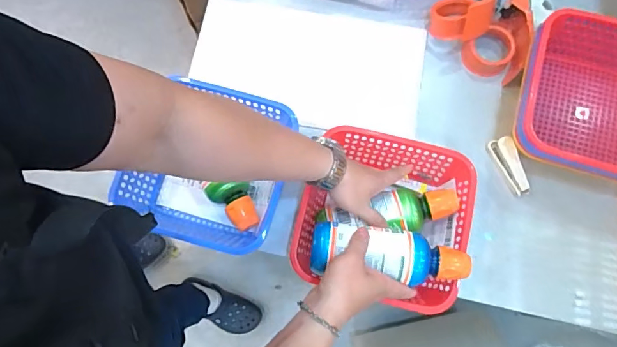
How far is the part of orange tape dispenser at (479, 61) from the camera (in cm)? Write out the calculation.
Edge pixels: (461, 51), (515, 50)
Real size ≈ 8.8 cm
Size in pixels = √((515 − 461)² + (51 − 50)²) = 54 px
Focal length ≈ 430 px
Depth = focal length × real size ÷ size in pixels = 430 × 8.8 ÷ 54 = 70.1 cm
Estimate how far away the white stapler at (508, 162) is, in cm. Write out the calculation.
Edge pixels: (497, 139), (522, 194)
Real size ≈ 9.1 cm
Size in pixels = √((522 − 497)² + (194 − 139)²) = 60 px
Depth = focal length × real size ÷ size in pixels = 430 × 9.1 ÷ 60 = 65.2 cm
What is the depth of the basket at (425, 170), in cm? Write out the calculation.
Edge pixels: (300, 197), (469, 240)
Real size ≈ 23.5 cm
Size in pixels = √((469 − 300)² + (240 − 197)²) = 174 px
Depth = focal length × real size ÷ size in pixels = 430 × 23.5 ÷ 174 = 58.1 cm
